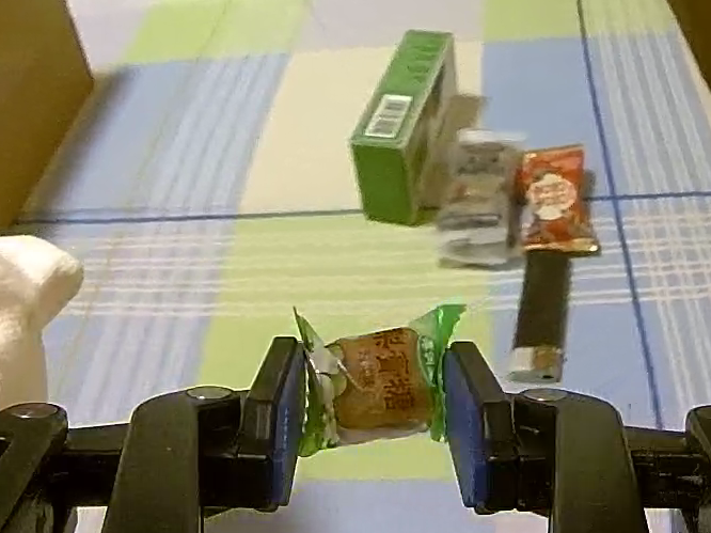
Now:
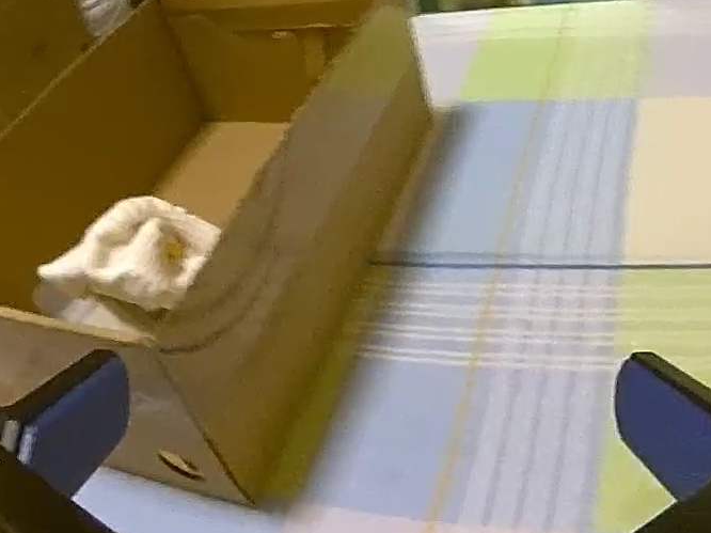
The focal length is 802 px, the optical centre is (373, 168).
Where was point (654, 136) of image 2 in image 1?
[298, 88]
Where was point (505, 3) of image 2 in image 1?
out of view
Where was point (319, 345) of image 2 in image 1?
out of view
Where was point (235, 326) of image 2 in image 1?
out of view
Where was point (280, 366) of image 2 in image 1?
out of view
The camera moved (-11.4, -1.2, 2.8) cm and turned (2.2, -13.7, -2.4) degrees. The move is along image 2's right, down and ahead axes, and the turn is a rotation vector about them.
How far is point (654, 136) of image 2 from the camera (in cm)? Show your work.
In image 1: (298, 88)
Lens distortion: too large to triangulate
Depth by eye ≈ 54.3 cm
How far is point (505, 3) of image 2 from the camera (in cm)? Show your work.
In image 1: out of view, so can't triangulate
Depth by eye ≈ 73.4 cm
